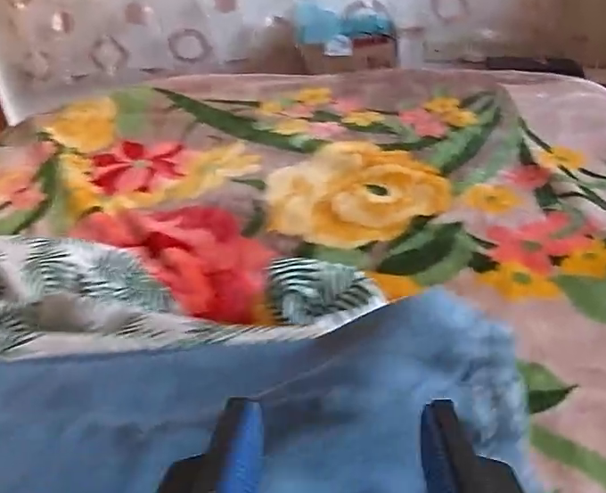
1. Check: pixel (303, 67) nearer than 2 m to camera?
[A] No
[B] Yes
B
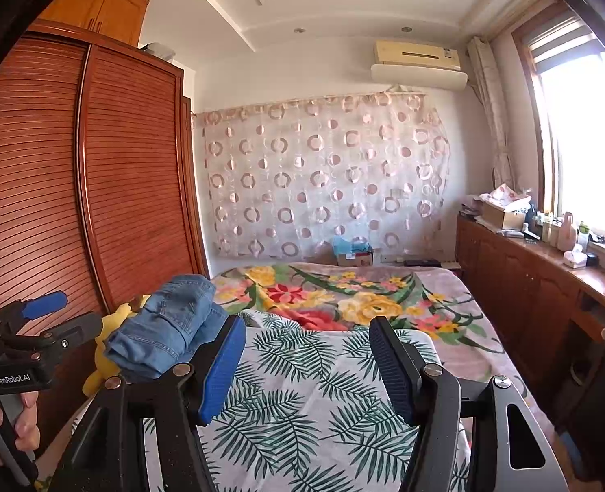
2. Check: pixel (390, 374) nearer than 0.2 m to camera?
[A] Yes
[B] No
A
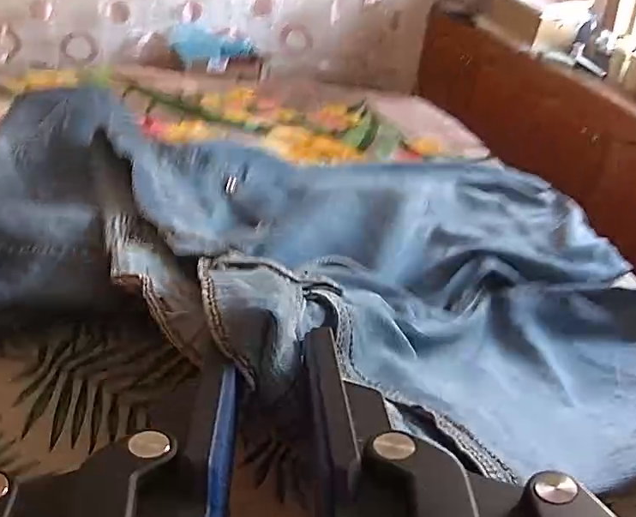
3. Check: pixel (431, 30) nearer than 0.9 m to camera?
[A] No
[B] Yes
A
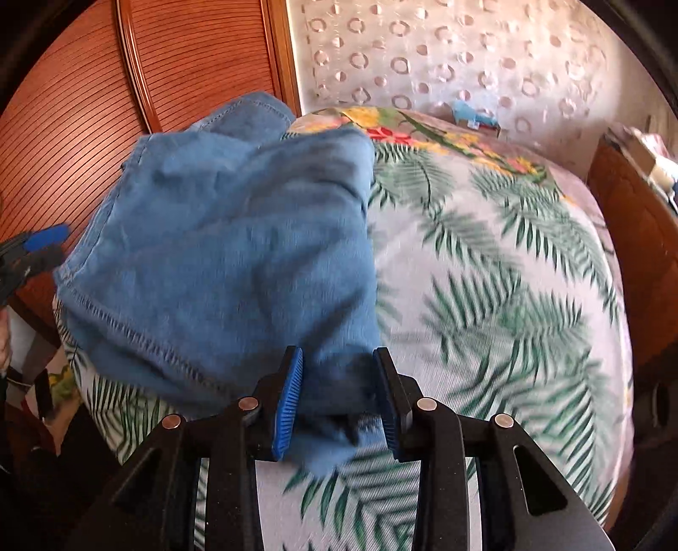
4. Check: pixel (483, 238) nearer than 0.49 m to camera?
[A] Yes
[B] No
A
